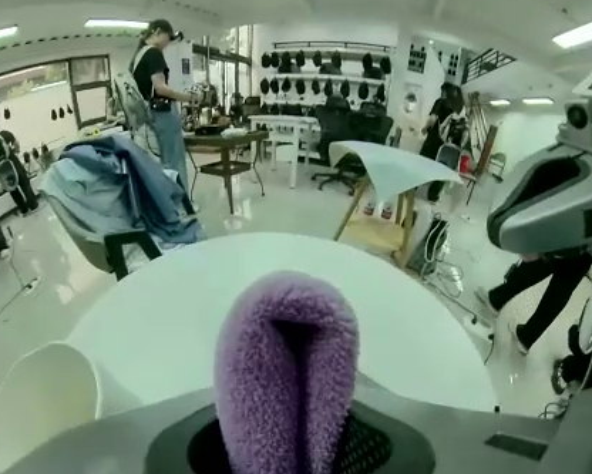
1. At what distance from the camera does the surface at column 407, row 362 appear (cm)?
18.8 centimetres
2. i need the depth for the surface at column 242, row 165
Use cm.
200.0 centimetres
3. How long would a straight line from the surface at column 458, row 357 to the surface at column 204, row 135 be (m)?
2.111 metres
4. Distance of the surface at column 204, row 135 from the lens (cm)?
175.1 centimetres
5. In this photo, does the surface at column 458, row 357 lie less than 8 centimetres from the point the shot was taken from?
No
